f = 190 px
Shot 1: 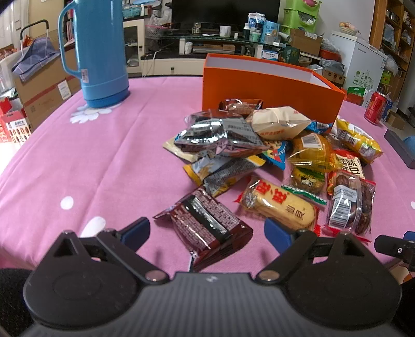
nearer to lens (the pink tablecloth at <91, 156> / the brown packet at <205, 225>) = The brown packet
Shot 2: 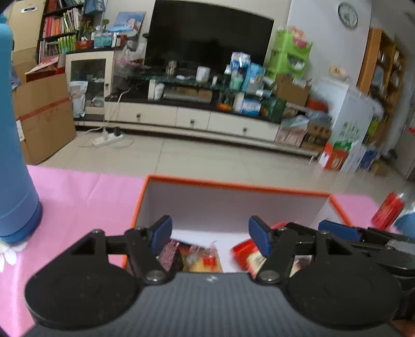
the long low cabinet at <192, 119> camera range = 137.6 cm
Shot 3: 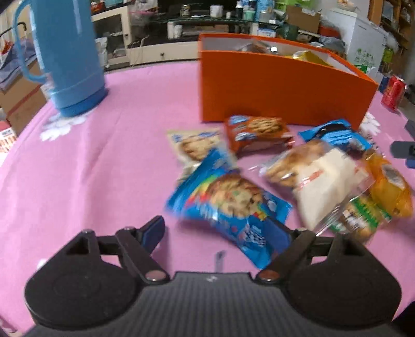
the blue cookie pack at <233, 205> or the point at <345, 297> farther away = The blue cookie pack at <233, 205>
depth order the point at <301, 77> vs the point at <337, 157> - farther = The point at <301, 77>
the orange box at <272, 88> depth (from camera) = 23.1 cm
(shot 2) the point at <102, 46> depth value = 122.9 cm
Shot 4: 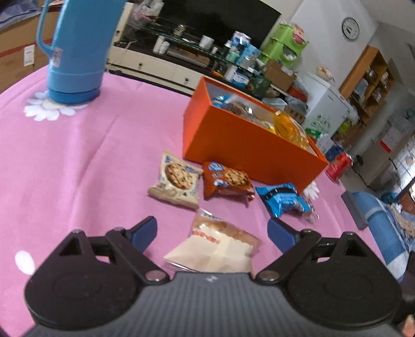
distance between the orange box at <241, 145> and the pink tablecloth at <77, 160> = 25.6 cm
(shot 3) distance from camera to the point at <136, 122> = 27.9 cm
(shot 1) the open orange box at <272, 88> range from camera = 32.5 cm
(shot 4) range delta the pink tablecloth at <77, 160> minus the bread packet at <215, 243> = 3.4 cm
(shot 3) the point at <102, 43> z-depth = 123.7 cm
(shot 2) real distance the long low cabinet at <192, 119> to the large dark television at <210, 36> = 75.2 cm
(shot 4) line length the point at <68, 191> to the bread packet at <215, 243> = 18.2 cm
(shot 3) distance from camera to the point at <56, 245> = 14.4 cm
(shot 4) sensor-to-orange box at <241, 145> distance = 31.9 cm
